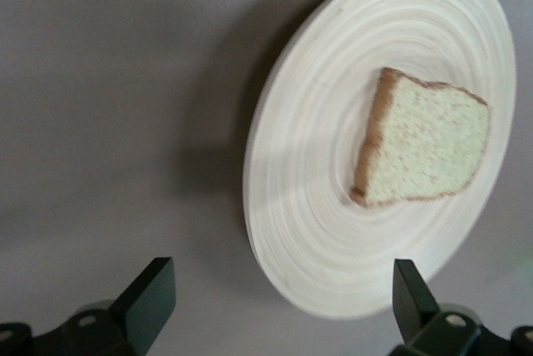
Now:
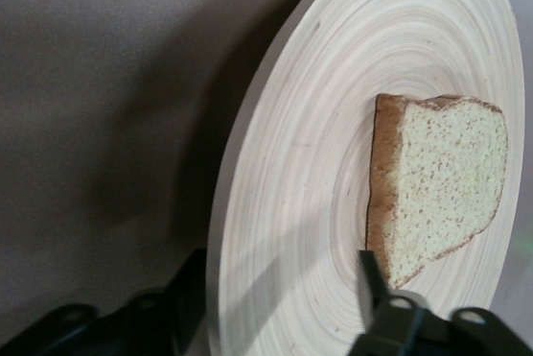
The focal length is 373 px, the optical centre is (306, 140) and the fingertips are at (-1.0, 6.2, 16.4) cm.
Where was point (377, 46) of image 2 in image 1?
[386, 32]
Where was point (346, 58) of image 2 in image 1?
[360, 35]
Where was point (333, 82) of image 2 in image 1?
[348, 48]
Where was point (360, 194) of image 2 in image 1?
[358, 133]
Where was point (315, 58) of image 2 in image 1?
[337, 30]
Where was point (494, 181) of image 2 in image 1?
[470, 158]
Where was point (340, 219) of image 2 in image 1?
[340, 145]
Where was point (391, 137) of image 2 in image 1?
[384, 96]
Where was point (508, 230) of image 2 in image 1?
[480, 204]
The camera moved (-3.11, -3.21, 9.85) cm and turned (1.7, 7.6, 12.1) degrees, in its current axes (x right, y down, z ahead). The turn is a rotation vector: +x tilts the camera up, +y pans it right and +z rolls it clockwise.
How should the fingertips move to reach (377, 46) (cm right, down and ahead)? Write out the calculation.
In image 1: (386, 32)
Lens distortion: small
Corrected for the turn = (386, 32) rotated by (-1.7, -7.6, -12.1) degrees = (313, 37)
Shift in x = 313 - 377 = -64 px
Pixels from centre = 313 - 306 = 7 px
Depth = (focal length * move right - pixels from centre * move ahead) / shift = (373 * (-3.11) - 7 * 9.85) / (-64) = (-1160.03 - 68.95) / (-64) = -1228.98 / (-64) = 19.2 cm
Right of the camera = (x - centre x) * depth / focal length = (377 - 306) * 19.2 / 373 = 3.7 cm
Down from the camera = (y - centre y) * depth / focal length = (46 - 140) * 19.2 / 373 = -4.8 cm
Offset = (right, down, depth) - fingertips = (3.7, -4.8, 19.2) - (-1.0, 6.2, 16.4) = (4.7, -11.0, 2.8) cm
Would closing now pinch that exact spot? no
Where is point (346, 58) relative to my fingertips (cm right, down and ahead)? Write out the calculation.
In image 1: (360, 35)
Lens distortion: small
Corrected for the turn = (360, 35) rotated by (-1.7, -7.6, -12.1) degrees = (289, 44)
Shift in x = 289 - 346 = -57 px
Pixels from centre = 289 - 306 = -17 px
Depth = (focal length * move right - pixels from centre * move ahead) / shift = (373 * (-3.11) - (-17) * 9.85) / (-57) = (-1160.03 - (-167.45)) / (-57) = -992.58 / (-57) = 17.4 cm
Right of the camera = (x - centre x) * depth / focal length = (346 - 306) * 17.4 / 373 = 1.9 cm
Down from the camera = (y - centre y) * depth / focal length = (58 - 140) * 17.4 / 373 = -3.8 cm
Offset = (right, down, depth) - fingertips = (1.9, -3.8, 17.4) - (-1.0, 6.2, 16.4) = (2.9, -10.0, 1.0) cm
Would closing now pinch that exact spot? no
